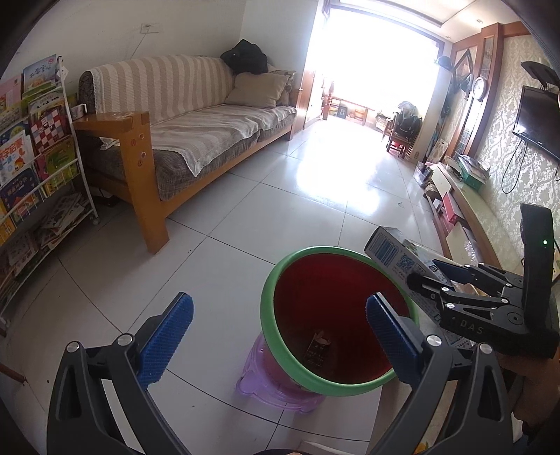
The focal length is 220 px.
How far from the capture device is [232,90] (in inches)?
63.83

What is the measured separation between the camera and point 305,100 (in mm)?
2185

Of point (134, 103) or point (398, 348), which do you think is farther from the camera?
point (134, 103)

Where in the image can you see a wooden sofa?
(196,129)

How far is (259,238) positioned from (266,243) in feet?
0.145

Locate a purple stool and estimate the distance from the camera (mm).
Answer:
(265, 381), 401 mm

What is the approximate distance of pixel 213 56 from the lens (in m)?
1.373

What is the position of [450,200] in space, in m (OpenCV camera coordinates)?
(1.256, -0.264, 1.203)

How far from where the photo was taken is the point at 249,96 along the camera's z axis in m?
1.584

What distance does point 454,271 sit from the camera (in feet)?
0.580

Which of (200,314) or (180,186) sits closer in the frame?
(200,314)

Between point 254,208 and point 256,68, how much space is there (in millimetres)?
1409

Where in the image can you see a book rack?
[37,149]

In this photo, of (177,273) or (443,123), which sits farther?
(443,123)

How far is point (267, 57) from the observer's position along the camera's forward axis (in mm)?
1691

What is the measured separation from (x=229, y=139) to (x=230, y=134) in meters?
0.031

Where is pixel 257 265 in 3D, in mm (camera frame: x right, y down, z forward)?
(-96, 126, 907)

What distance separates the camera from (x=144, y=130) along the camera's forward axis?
21.27 inches

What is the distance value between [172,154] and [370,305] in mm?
860

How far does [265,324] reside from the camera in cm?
24.3
